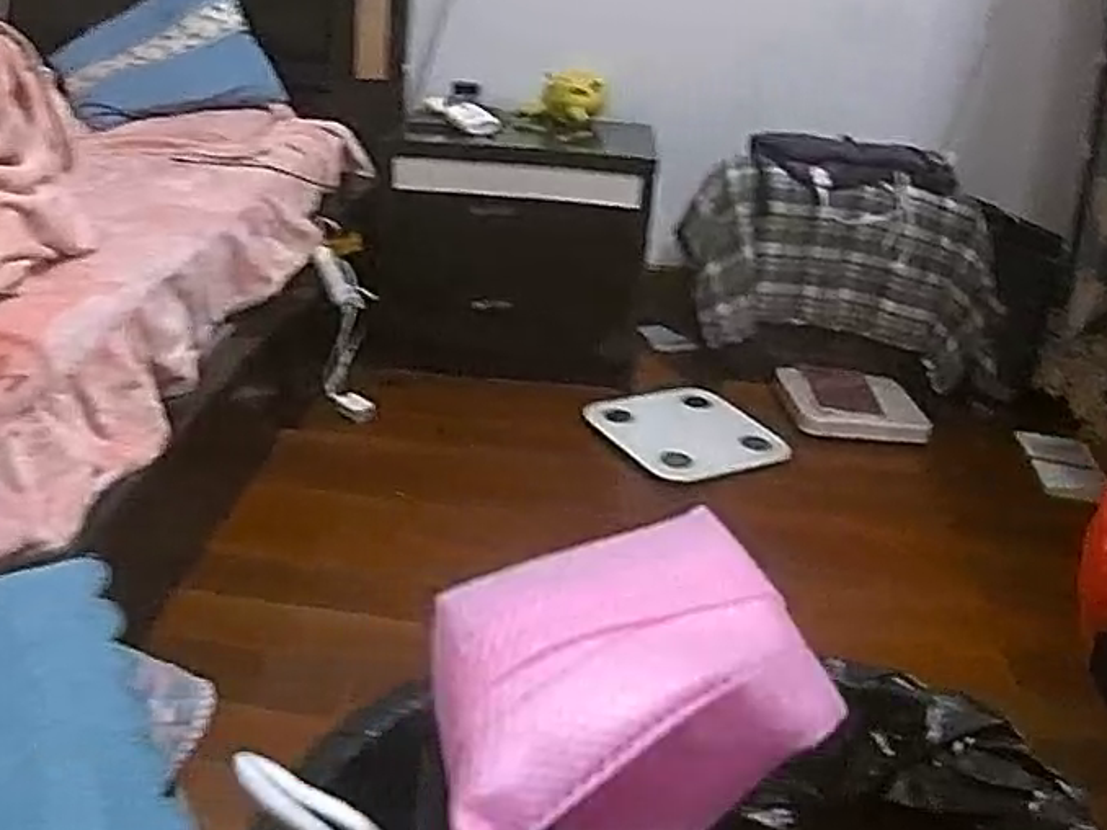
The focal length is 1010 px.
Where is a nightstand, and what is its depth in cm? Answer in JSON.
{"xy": [524, 247], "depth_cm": 181.4}
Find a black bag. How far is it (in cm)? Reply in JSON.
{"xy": [964, 785], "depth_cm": 39.4}
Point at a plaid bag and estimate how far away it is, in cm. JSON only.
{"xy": [853, 262], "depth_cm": 184.0}
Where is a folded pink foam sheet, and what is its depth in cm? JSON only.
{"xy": [614, 695], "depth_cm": 11.6}
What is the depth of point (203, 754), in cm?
110.6
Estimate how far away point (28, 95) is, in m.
1.120
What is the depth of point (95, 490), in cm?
104.0
